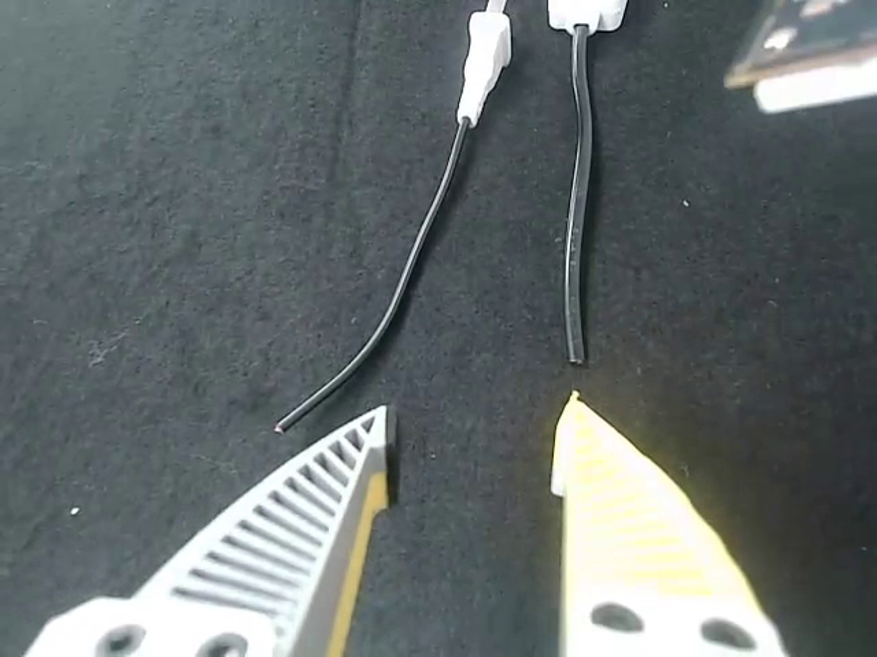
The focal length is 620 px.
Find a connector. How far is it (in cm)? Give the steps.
Pixel: (488, 55)
Edge pixels: (467, 60), (505, 65)
Size in the image = sqrt((505 - 467)^2 + (65 - 60)^2) = 38 px
Real size: about 1.5 cm
Depth = focal length * real size / size in the image = 620 * 1.5 / 38 = 24.5 cm
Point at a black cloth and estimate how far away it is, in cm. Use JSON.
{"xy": [221, 167], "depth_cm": 24.3}
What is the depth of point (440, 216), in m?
0.22
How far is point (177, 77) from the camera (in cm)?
26.8
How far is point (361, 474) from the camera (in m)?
0.11
